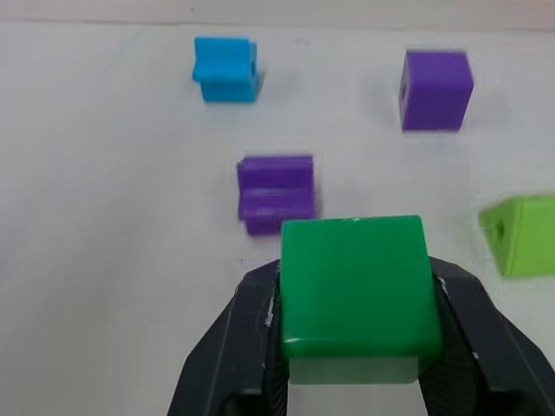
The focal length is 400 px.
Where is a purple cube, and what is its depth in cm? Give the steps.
Location: (437, 83)
Edges: (436, 51), (436, 129)
Apparent span = 129 − 51 = 78 px
Actual span ≈ 3.6 cm
Distance = focal length × actual span ÷ apparent span = 400 × 3.6 ÷ 78 = 18.5 cm
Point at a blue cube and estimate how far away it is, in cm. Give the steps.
Location: (225, 73)
Edges: (225, 37), (225, 101)
Apparent span = 101 − 37 = 64 px
Actual span ≈ 3.3 cm
Distance = focal length × actual span ÷ apparent span = 400 × 3.3 ÷ 64 = 20.6 cm
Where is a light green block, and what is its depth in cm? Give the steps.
Location: (538, 235)
Edges: (538, 196), (542, 274)
Apparent span = √((542 − 538)² + (274 − 196)²) = 78 px
Actual span ≈ 2.9 cm
Distance = focal length × actual span ÷ apparent span = 400 × 2.9 ÷ 78 = 14.9 cm
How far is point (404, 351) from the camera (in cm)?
6.9
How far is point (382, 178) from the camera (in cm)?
18.1
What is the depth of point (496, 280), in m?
0.146
